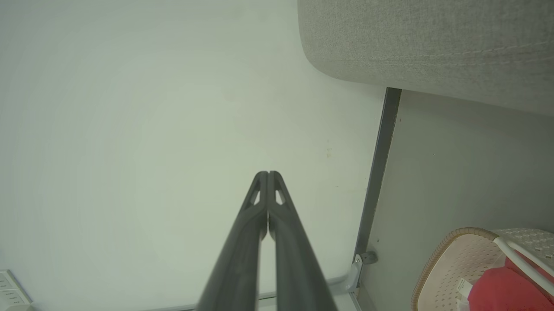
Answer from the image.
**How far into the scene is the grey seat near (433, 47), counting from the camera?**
16 cm from the camera.

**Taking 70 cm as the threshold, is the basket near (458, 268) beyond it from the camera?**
no

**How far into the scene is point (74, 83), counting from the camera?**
It's about 49 cm away.

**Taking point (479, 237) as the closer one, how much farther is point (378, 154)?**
35 cm.

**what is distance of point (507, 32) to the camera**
Around 11 cm.

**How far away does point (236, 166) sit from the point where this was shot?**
Its depth is about 66 cm.

